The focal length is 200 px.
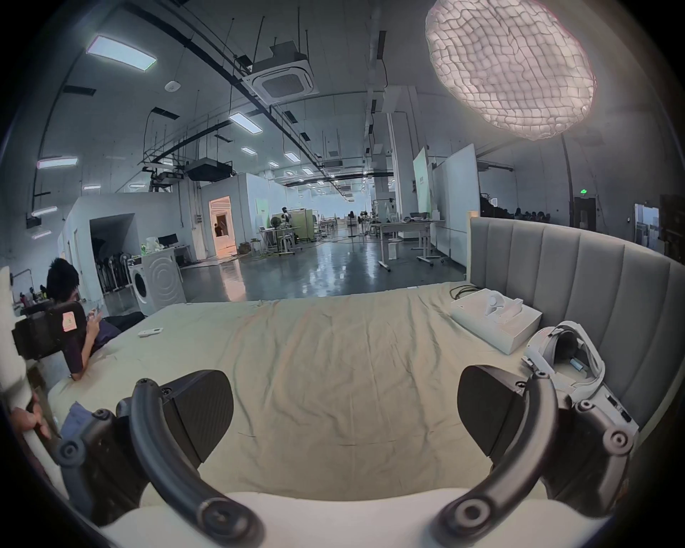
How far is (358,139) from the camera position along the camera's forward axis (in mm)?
6673

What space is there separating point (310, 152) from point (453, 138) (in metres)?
5.27

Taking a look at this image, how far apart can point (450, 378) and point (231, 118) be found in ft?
17.14

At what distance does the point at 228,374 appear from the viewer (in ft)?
1.59

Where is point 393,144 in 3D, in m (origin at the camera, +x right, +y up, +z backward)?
(1.549, 3.899, -5.201)

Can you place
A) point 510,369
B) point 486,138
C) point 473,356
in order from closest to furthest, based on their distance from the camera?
1. point 510,369
2. point 473,356
3. point 486,138

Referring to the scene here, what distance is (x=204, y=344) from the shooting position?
0.64m

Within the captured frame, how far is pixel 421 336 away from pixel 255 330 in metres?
0.62

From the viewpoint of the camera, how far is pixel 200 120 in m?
3.58

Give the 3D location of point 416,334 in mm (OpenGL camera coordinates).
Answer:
(241, -197, -616)

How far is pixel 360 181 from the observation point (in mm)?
6778

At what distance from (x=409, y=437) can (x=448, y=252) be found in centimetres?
369.4

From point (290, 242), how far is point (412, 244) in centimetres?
373.6

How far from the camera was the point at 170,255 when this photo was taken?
213.0cm

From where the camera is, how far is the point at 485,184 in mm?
5499

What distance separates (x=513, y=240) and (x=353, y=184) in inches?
273.79

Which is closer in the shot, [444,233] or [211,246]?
[444,233]

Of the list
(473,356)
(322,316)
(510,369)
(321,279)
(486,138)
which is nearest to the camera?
(510,369)

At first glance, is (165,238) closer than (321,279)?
No

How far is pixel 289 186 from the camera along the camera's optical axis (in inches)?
271.84

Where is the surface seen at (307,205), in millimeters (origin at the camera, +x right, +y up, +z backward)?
(-1263, 2486, -7042)

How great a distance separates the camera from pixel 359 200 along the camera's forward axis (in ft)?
22.66

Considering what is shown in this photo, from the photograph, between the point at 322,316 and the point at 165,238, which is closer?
the point at 322,316
